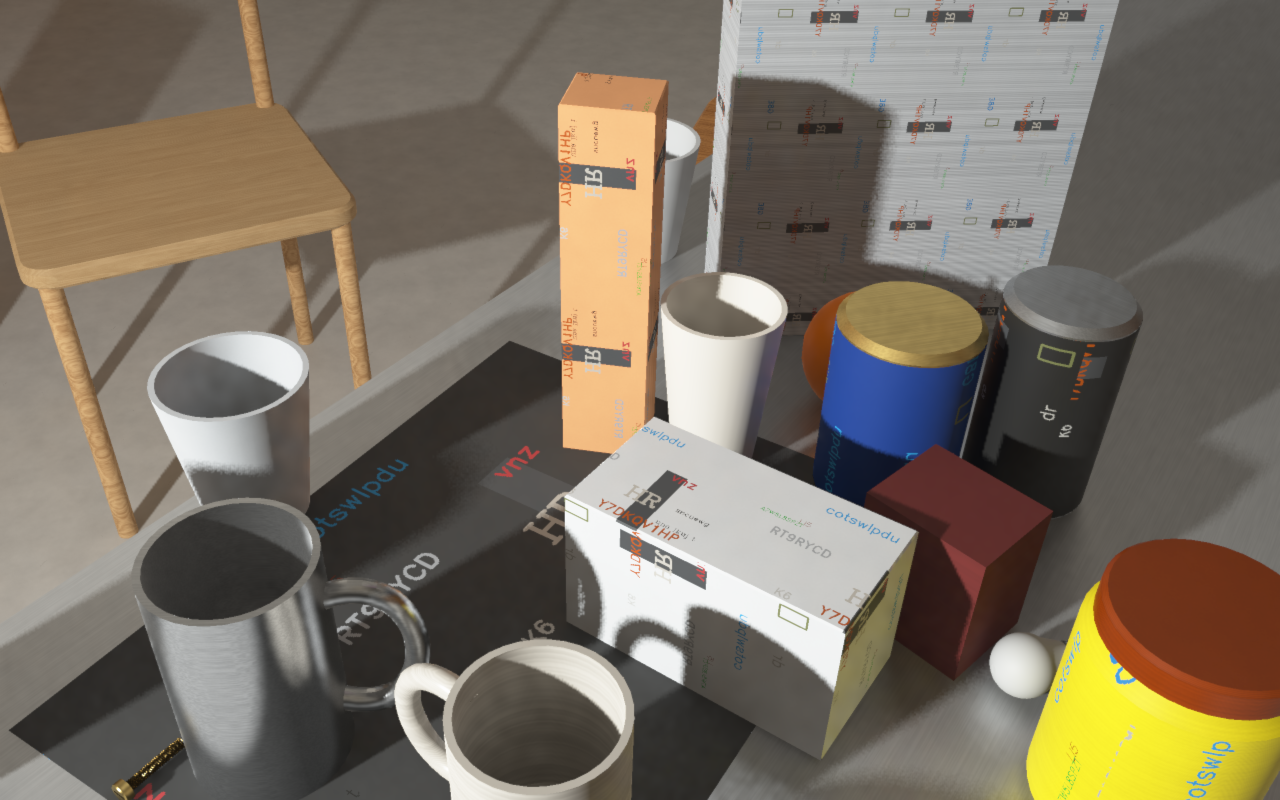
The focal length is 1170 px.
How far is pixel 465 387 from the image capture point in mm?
703

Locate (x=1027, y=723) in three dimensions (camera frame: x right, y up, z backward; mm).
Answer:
(170, -142, -516)

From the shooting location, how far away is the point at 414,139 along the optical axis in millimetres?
2881

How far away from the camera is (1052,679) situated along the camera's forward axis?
0.513 metres

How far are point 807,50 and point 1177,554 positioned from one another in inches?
13.35

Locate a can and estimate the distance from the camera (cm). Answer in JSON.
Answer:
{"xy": [1052, 381], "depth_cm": 56.5}

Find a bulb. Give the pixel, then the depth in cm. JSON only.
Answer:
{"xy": [1026, 664], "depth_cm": 51.0}

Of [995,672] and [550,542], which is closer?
[995,672]

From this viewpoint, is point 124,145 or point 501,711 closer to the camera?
point 501,711

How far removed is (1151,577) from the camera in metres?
0.431

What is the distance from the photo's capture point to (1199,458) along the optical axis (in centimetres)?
66.8

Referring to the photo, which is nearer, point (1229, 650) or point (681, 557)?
point (1229, 650)

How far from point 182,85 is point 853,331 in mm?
2973

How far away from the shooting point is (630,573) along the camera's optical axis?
508 millimetres

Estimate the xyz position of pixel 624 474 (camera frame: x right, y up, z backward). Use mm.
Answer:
(-7, -33, -519)

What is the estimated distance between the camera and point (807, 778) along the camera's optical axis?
49.1 cm

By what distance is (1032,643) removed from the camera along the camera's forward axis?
515 mm

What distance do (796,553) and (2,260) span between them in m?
2.349

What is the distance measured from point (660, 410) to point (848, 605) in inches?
9.89
